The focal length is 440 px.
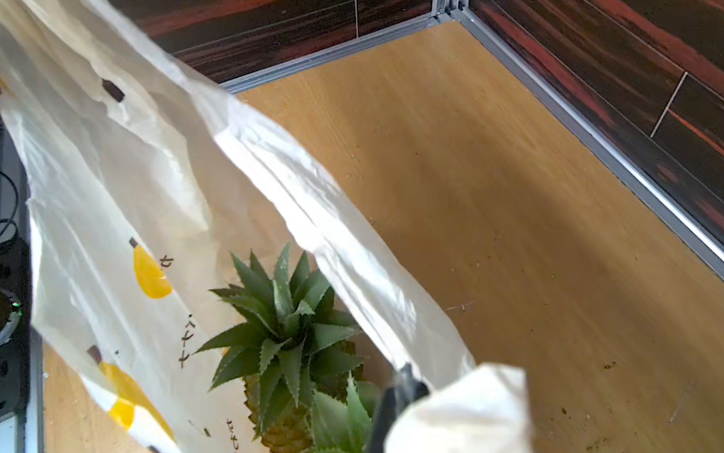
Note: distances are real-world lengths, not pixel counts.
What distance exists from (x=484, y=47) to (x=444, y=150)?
253 millimetres

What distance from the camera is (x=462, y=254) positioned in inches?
20.92

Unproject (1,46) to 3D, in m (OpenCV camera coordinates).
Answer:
(-0.121, -0.057, 0.150)

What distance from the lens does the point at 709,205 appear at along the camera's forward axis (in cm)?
51.7

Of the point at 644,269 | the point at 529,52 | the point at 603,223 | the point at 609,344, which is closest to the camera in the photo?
the point at 609,344

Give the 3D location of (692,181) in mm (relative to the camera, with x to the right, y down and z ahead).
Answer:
(417, -54, 522)

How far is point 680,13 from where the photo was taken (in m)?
0.433

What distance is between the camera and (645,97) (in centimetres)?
52.5

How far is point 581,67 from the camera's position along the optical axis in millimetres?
605

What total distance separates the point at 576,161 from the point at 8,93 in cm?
60.8

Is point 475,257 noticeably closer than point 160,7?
Yes

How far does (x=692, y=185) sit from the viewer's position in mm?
527

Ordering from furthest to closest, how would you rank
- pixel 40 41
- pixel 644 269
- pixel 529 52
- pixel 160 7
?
pixel 529 52 → pixel 160 7 → pixel 644 269 → pixel 40 41

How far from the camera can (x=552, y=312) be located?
0.489 meters

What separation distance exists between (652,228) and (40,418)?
0.699 meters

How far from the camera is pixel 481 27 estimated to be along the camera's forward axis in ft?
2.529

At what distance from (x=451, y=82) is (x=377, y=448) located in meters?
0.666

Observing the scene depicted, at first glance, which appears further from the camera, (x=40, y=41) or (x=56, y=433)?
(x=56, y=433)

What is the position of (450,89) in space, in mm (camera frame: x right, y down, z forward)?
(145, -208, 677)

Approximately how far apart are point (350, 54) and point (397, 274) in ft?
2.136

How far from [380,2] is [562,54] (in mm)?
344

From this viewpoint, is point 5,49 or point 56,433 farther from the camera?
point 56,433

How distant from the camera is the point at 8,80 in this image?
157 millimetres
